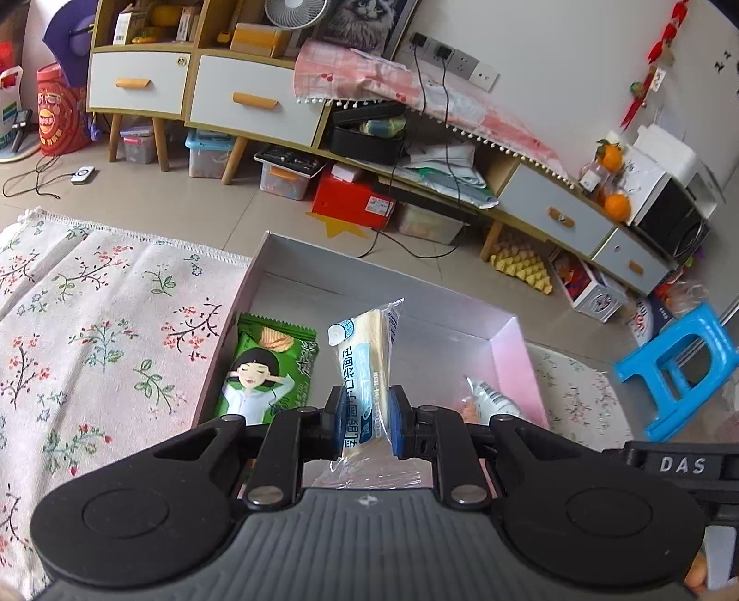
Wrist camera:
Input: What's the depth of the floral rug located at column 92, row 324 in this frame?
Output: approx. 0.196 m
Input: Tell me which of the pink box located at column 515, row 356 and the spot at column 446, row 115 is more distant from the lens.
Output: the spot at column 446, row 115
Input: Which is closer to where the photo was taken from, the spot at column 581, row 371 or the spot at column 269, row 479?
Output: the spot at column 269, row 479
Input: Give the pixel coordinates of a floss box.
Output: This image doesn't seem to have a floss box in it.
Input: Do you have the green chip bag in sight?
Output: yep
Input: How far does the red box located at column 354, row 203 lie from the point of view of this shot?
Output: approx. 0.945 m
